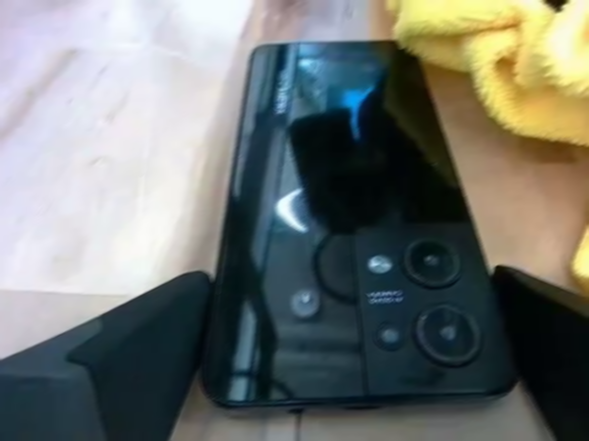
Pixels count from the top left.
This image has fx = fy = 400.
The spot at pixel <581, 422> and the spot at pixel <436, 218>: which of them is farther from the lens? spot at pixel <436, 218>
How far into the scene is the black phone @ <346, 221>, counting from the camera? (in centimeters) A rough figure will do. 10
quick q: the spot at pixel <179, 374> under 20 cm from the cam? Yes
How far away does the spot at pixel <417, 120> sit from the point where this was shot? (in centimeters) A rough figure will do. 12
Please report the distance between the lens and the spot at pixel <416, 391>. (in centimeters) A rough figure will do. 8
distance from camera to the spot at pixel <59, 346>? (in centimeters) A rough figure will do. 7
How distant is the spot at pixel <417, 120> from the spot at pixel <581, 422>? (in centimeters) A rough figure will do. 9
